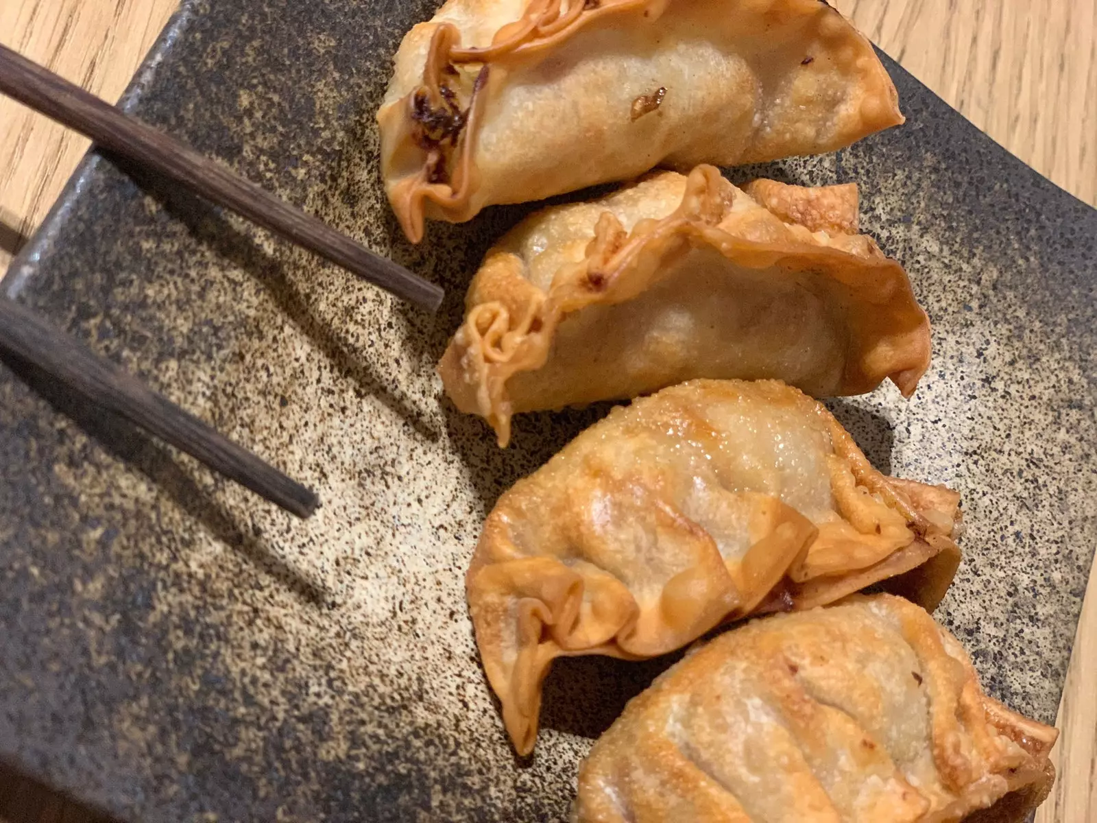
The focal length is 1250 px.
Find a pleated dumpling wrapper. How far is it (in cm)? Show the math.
Location: (690, 533)
Opposite edges: (471, 590), (954, 494)
Size in pixels = √((954 - 471)² + (590 - 494)²) = 492 px
Physical size ≈ 7.8 cm
Depth = focal length · physical size / size in pixels = 1250 · 7.8 / 492 = 19.8 cm
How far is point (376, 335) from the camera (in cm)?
21.2
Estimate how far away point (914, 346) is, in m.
0.221
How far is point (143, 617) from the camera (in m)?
0.169
